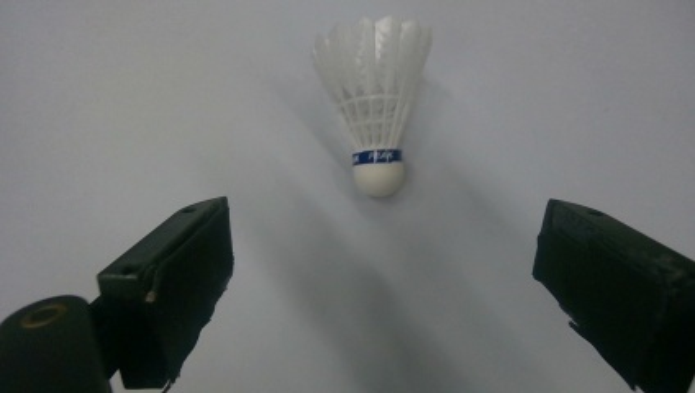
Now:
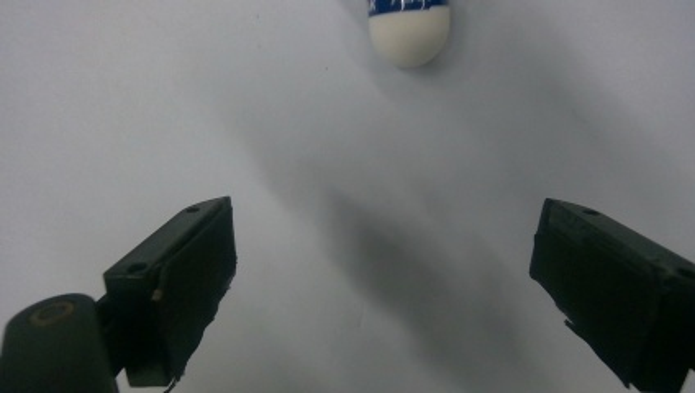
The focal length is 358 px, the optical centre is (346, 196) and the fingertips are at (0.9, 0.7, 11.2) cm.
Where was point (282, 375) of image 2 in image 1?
out of view
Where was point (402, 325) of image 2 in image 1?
out of view
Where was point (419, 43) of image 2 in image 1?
[386, 183]
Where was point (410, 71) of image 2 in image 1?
[380, 200]
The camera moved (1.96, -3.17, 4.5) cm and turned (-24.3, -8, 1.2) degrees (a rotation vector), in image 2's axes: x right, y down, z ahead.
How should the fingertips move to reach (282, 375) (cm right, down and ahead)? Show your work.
Match in image 1: out of view, so can't triangulate
Depth ≈ 14.7 cm
Right of the camera ≈ -2.7 cm
Down from the camera ≈ 7.5 cm
From the fingertips = (right, down, depth) - fingertips = (-2.7, 7.5, 14.7) - (0.9, 0.7, 11.2) = (-3.6, 6.8, 3.5) cm
Is that point where the fingertips would close? no
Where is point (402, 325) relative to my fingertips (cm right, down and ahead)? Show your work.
Match in image 1: out of view, so can't triangulate
Depth ≈ 14.0 cm
Right of the camera = (x - centre x) · depth / focal length = (402 - 346) · 14.0 / 358 = 2.2 cm
Down from the camera = (y - centre y) · depth / focal length = (325 - 196) · 14.0 / 358 = 5.0 cm
From the fingertips = (right, down, depth) - fingertips = (2.2, 5.0, 14.0) - (0.9, 0.7, 11.2) = (1.3, 4.3, 2.8) cm
Is that point where the fingertips would close? no
